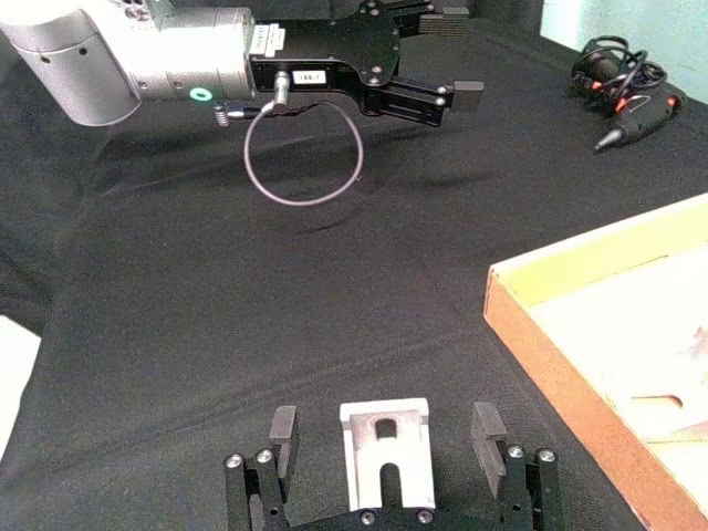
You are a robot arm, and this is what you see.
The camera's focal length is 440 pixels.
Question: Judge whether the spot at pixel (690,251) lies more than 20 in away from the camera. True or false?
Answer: False

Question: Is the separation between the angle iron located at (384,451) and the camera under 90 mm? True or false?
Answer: False

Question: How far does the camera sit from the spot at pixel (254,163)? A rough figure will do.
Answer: 41 cm

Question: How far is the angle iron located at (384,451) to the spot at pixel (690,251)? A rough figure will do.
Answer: 24 cm

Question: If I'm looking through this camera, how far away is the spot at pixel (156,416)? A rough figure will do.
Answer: 23 cm

